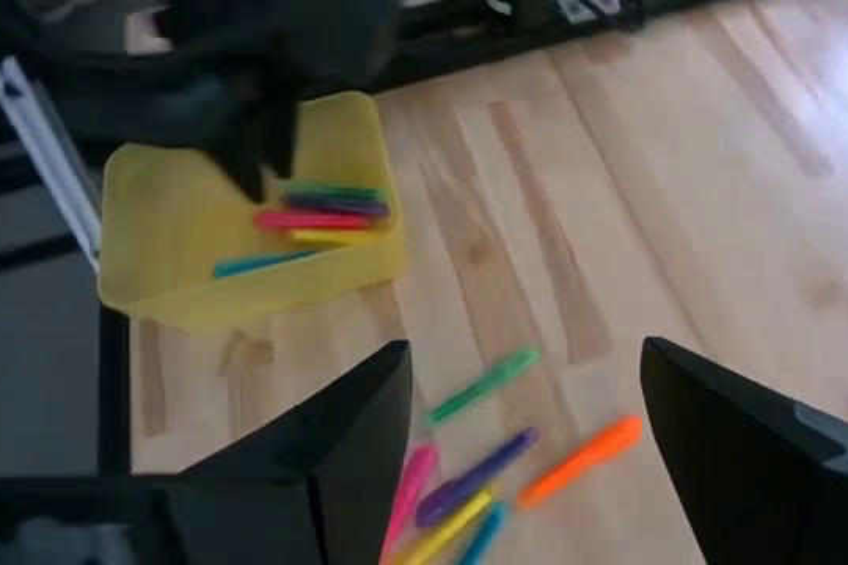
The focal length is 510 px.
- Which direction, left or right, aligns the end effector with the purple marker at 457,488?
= left
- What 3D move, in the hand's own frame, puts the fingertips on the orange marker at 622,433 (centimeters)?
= 7.2 right, 14.3 down, 16.5 forward
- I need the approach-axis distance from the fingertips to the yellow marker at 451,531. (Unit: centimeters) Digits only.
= 12.8
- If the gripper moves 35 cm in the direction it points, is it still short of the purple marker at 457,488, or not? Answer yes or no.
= No
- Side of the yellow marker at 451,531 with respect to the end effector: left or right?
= left
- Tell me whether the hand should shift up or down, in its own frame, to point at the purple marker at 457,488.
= down
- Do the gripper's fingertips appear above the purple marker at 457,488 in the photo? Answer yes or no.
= Yes
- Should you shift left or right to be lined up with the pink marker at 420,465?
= left
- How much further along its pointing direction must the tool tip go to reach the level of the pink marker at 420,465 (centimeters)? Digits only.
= 15.6
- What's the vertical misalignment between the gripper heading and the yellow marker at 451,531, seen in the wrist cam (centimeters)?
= 18.3 down
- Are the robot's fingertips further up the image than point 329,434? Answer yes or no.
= Yes
